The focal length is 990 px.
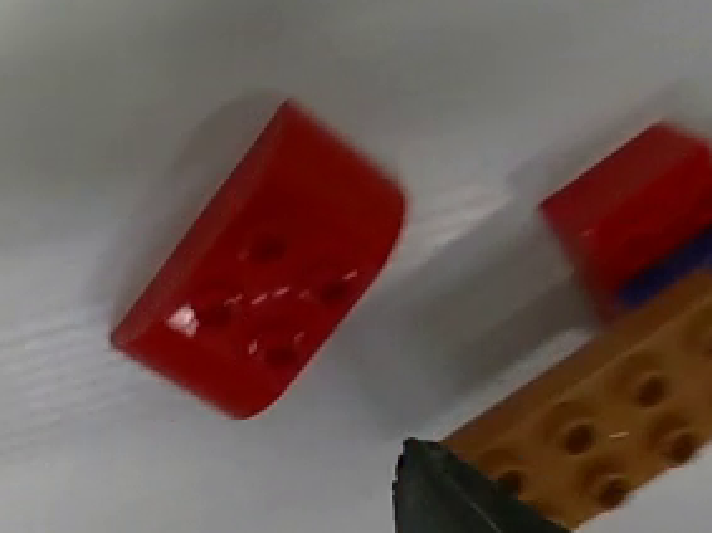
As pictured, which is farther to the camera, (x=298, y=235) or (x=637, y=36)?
(x=637, y=36)

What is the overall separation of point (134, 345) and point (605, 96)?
0.11m

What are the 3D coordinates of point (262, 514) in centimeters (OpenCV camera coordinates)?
(-2.2, 5.9, 23.2)

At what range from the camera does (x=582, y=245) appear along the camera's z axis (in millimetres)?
210

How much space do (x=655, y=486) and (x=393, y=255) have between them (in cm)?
10.0

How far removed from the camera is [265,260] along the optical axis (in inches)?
7.50

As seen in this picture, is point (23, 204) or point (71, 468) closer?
point (23, 204)

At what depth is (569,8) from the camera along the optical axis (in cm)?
21.0

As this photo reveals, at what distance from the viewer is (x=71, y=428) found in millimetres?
211

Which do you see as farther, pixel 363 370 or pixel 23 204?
pixel 363 370

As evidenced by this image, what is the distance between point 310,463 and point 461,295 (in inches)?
2.05

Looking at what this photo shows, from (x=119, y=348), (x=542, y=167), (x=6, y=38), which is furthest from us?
(x=542, y=167)

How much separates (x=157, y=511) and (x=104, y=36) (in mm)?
108

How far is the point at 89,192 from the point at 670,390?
12.0 centimetres

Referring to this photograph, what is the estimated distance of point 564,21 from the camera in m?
0.21

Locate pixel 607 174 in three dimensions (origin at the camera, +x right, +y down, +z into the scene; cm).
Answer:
(5.1, -1.9, 21.9)

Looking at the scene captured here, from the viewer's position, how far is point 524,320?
234 mm

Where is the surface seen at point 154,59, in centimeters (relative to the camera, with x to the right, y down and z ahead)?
(-3.9, -4.0, 18.9)

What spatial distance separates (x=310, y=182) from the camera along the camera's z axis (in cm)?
19.1

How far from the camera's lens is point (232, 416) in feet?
0.69

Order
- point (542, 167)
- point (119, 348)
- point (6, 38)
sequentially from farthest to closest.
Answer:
point (542, 167), point (119, 348), point (6, 38)

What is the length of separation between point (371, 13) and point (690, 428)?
0.10 metres

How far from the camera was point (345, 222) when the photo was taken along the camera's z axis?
0.19 metres
